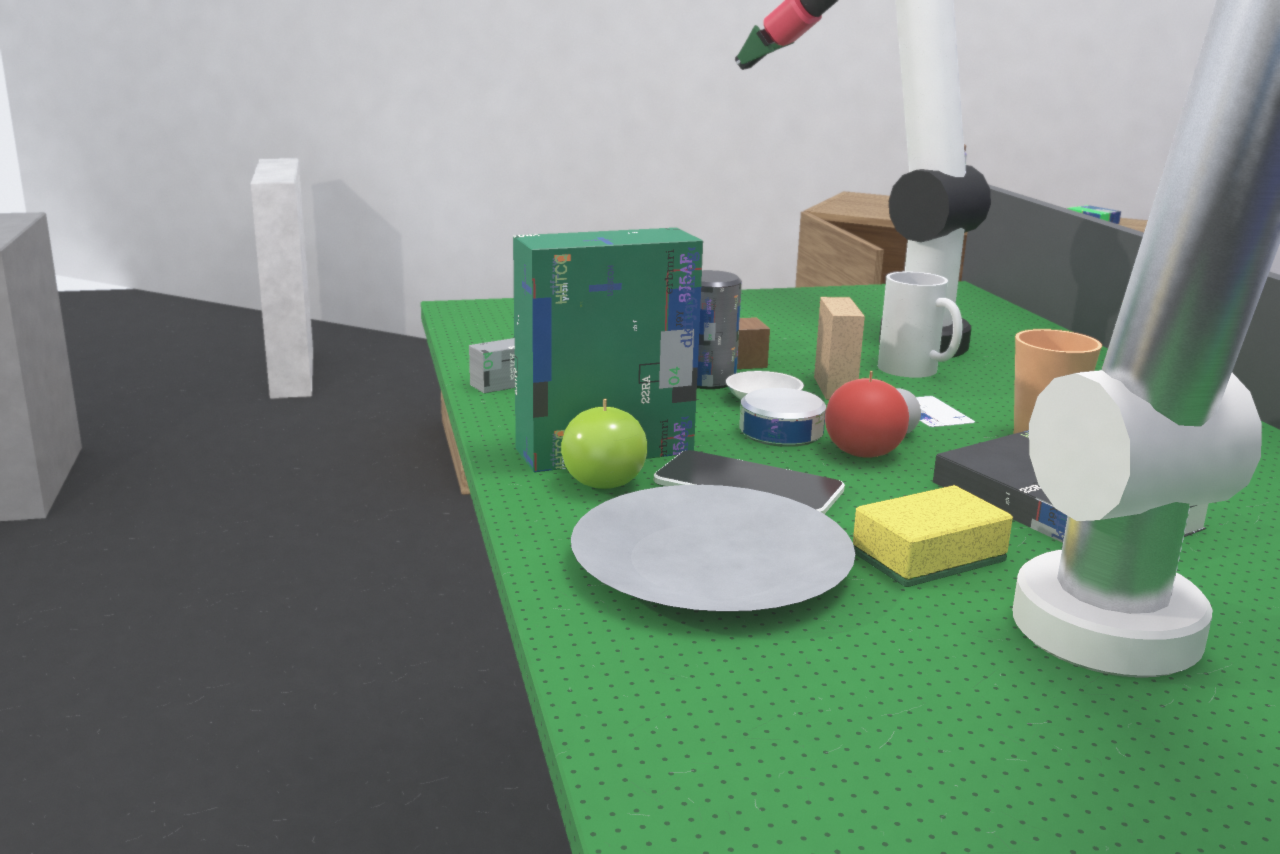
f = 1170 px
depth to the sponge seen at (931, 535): 88.0 cm.
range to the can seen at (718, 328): 128.3 cm.
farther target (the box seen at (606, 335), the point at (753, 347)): The point at (753, 347).
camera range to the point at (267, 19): 450.5 cm.
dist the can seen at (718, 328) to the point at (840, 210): 141.6 cm.
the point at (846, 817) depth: 63.7 cm.
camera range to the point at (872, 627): 82.8 cm.
